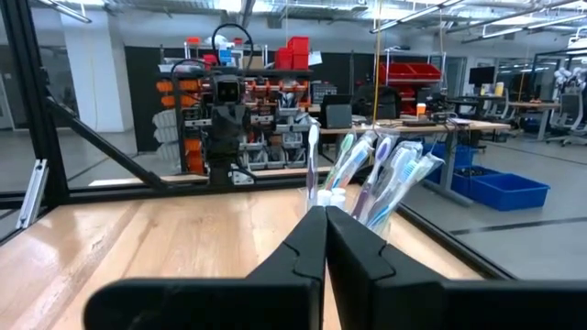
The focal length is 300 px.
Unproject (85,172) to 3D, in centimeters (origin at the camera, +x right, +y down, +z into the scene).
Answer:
(-250.7, 8.1, 351.1)

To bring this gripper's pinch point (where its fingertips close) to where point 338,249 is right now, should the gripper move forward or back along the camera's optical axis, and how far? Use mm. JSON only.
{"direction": "back", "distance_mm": 27}

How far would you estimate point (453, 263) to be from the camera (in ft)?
1.45

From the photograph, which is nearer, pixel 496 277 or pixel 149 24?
pixel 496 277

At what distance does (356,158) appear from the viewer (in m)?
0.46

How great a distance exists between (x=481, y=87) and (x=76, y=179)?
5.93 m

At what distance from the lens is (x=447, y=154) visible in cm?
293.3

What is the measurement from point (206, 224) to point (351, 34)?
5297 mm

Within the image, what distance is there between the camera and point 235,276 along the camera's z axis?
0.42m

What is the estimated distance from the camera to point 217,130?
0.57 m

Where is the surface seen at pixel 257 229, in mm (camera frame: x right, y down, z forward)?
(-70, 119, 554)

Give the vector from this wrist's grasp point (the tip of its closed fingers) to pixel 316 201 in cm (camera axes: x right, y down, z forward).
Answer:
(2.6, 4.1, 38.9)

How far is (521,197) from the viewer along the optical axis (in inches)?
106.13

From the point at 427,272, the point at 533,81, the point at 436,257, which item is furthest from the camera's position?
the point at 533,81

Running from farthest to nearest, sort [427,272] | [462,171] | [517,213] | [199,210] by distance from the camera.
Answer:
[462,171]
[517,213]
[199,210]
[427,272]

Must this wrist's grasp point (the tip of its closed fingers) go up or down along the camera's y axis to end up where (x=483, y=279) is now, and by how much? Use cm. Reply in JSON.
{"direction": "down", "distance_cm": 13.7}

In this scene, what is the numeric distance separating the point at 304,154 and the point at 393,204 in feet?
6.83

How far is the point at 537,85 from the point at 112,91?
7457 mm

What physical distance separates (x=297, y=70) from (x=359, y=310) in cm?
233.2

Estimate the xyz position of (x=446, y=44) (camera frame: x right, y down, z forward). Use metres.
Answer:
(2.693, -2.165, 5.223)

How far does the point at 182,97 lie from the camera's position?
2528 millimetres

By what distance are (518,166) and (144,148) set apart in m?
5.16

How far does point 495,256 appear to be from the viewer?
2.00 meters

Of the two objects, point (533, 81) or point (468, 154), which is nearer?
point (468, 154)

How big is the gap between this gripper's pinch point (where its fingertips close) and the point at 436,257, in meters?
0.42

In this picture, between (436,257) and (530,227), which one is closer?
(436,257)

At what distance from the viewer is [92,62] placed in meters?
4.66
